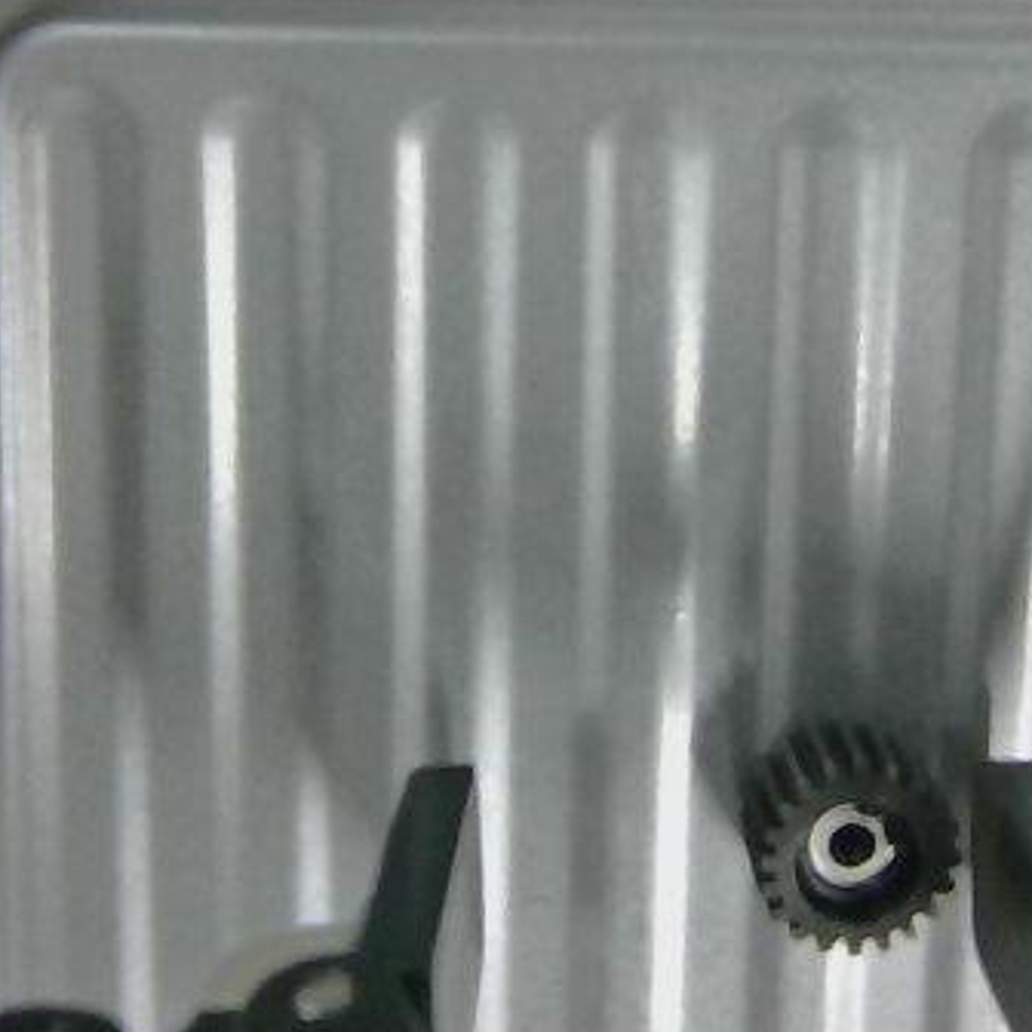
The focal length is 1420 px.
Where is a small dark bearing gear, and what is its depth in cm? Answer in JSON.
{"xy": [846, 824], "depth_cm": 14.8}
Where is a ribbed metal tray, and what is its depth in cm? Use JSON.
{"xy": [554, 302], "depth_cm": 15.1}
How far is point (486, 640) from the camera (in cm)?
15.6
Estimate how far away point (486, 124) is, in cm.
14.9
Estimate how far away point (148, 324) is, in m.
0.152
